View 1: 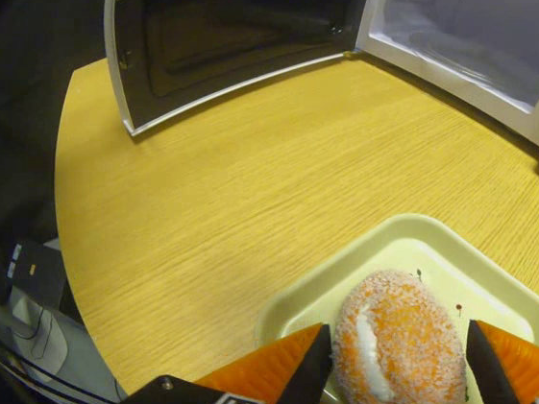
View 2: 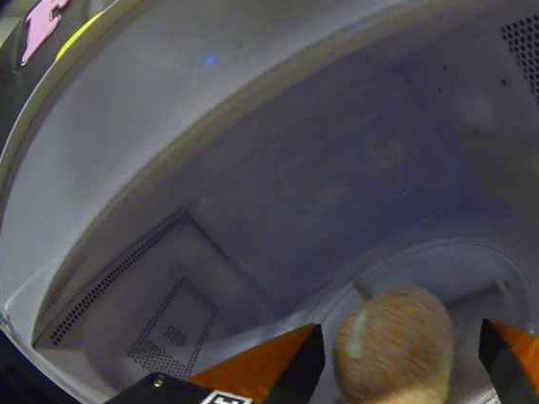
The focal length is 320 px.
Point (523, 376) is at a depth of 6 cm.
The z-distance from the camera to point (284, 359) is 11 cm.
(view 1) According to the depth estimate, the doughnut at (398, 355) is 10 cm from the camera.
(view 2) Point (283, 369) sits 10 cm from the camera.
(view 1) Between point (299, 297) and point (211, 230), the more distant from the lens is point (211, 230).
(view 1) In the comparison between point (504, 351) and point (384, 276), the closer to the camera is point (504, 351).
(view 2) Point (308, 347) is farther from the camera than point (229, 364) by 2 cm.
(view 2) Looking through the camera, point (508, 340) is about 9 cm away.
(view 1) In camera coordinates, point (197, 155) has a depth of 25 cm.
